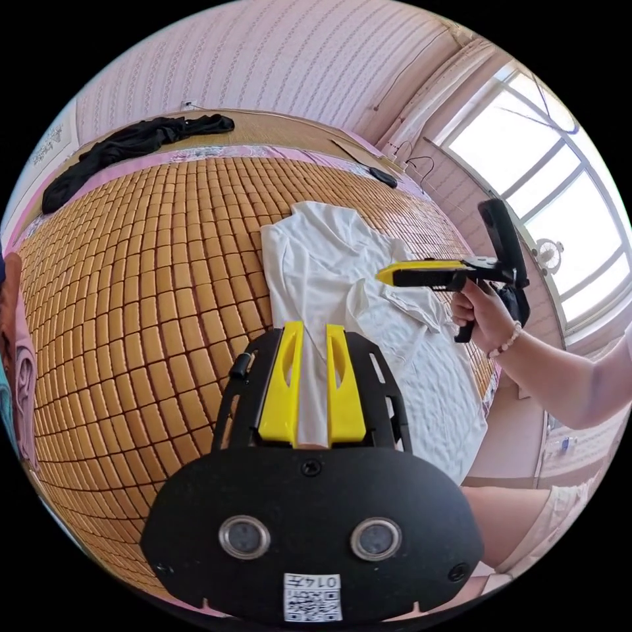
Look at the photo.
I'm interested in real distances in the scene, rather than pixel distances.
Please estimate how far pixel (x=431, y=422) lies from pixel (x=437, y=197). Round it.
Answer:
Taking depth into account, pixel (x=431, y=422) and pixel (x=437, y=197) are 173 cm apart.
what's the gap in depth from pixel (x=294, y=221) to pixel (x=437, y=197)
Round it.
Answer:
With pixel (x=294, y=221) set to zero depth, pixel (x=437, y=197) sits at 87 cm.
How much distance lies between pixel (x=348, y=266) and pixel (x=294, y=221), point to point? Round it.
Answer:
The distance separating pixel (x=348, y=266) and pixel (x=294, y=221) is roughly 12 cm.
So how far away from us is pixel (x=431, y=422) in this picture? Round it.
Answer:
As far as I can tell, pixel (x=431, y=422) is 24 cm from the camera.
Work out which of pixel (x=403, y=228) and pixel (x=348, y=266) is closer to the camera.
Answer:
The nearer to the camera, of pixel (x=403, y=228) and pixel (x=348, y=266), is pixel (x=348, y=266).
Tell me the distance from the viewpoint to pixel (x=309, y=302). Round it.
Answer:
Pixel (x=309, y=302) sits 24 cm from the camera.
